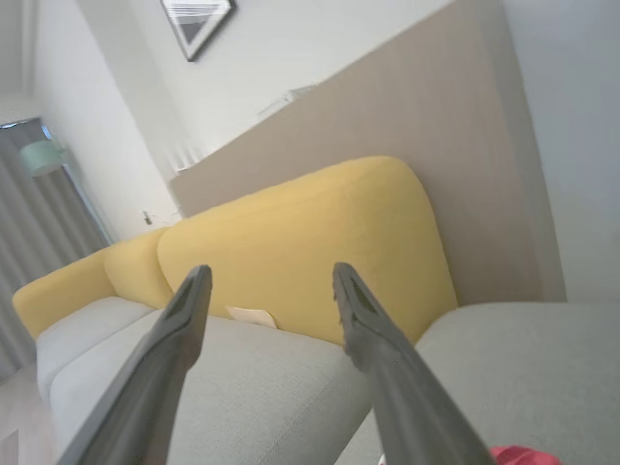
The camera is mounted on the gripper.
Check whether pixel (x=462, y=163) lies at a greater depth than pixel (x=125, y=88). True or false?
Answer:
false
At what distance from the camera does pixel (x=29, y=61) appear?
Answer:
227 cm
From this vantage point, how far off is pixel (x=214, y=103)?
Answer:
158 cm
what is distance of pixel (x=509, y=215) to the camera
Answer:
73 cm
